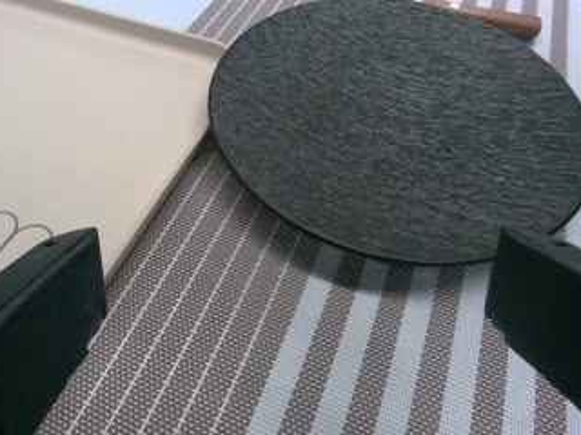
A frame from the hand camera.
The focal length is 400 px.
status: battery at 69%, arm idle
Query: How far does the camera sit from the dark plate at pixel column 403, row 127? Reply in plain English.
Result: 238 mm, roughly.
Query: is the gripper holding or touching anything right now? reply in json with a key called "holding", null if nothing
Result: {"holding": null}
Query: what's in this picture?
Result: a wrist-camera view of a table with a striped woven cover, with a round dark plate, part of a cream tray and a brown wooden handle at the top edge, and two dark gripper fingers at the sides.
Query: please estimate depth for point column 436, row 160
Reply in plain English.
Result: Maybe 226 mm.
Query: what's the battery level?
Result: 69%
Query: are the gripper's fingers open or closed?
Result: the fingers are open, with a wide gap between them.
